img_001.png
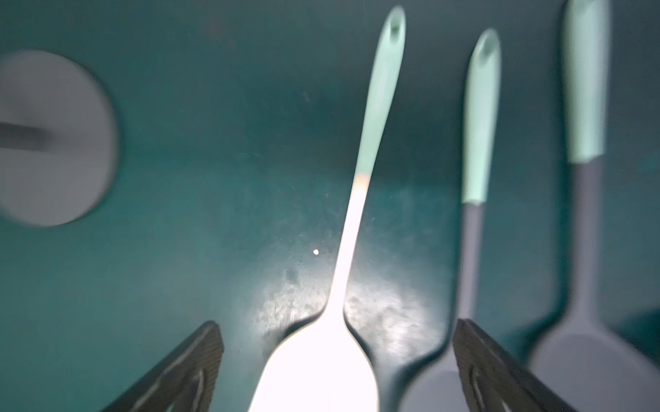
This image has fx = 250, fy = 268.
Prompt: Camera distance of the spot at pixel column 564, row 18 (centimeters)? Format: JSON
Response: {"result_cm": 17.0}

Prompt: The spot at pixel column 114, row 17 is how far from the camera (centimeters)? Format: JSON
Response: {"result_cm": 20.8}

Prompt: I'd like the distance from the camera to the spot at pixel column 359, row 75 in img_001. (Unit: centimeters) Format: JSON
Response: {"result_cm": 19.0}

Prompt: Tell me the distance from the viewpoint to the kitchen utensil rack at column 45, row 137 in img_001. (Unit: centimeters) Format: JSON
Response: {"result_cm": 22.1}

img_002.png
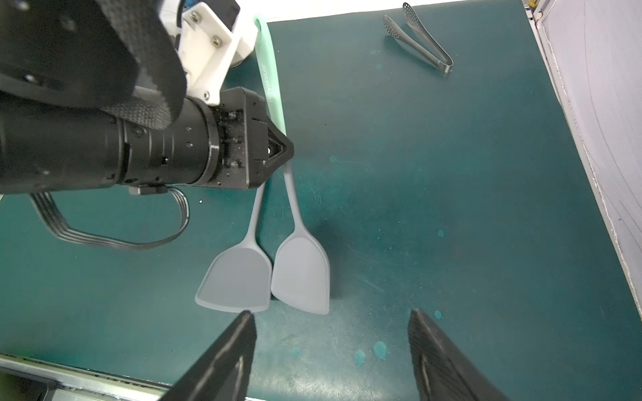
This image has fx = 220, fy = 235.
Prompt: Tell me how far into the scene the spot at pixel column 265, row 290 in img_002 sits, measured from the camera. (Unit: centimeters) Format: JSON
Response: {"result_cm": 32.7}

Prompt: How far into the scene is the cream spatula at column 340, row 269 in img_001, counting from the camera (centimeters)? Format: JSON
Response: {"result_cm": 20.4}

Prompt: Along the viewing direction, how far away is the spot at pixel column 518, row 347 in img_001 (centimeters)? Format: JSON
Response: {"result_cm": 19.4}

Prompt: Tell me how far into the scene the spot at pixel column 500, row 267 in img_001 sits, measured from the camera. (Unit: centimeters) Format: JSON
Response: {"result_cm": 19.1}

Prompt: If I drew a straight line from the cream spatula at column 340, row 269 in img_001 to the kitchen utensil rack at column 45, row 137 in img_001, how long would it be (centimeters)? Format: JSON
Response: {"result_cm": 28.3}

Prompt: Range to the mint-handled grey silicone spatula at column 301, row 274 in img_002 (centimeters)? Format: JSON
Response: {"result_cm": 33.4}

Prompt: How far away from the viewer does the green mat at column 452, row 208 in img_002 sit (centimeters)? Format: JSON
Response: {"result_cm": 34.8}

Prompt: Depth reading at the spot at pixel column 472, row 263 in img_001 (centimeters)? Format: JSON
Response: {"result_cm": 18.8}

